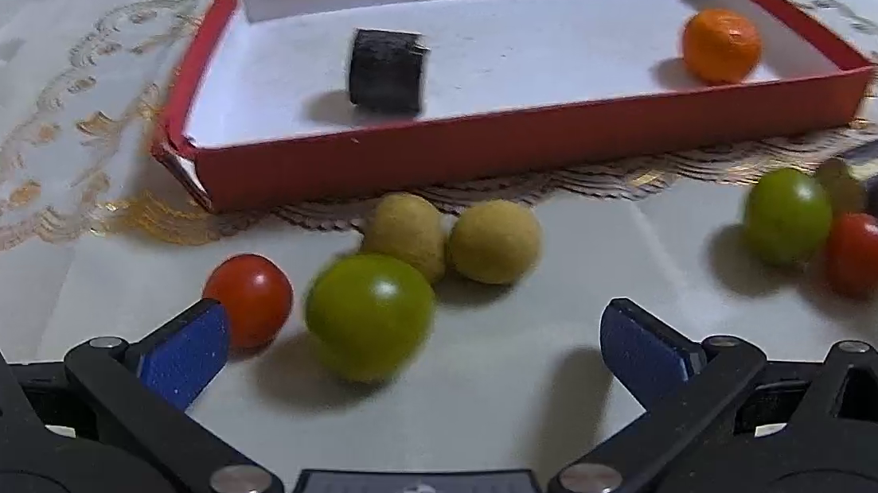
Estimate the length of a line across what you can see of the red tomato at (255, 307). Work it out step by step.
Real size ~ 2.6 cm
Endpoints: (229, 257), (273, 340)
Apparent size = sqrt((273 - 229)**2 + (340 - 257)**2) = 94 px
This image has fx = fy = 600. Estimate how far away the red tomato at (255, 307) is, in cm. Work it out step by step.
Distance = focal length * real size / apparent size = 600 * 2.6 / 94 = 16.6 cm
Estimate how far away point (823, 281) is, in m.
0.169
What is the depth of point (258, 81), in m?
0.292
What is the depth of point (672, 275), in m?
0.179
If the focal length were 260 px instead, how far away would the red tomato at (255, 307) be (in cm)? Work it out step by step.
Distance = focal length * real size / apparent size = 260 * 2.6 / 94 = 7.2 cm
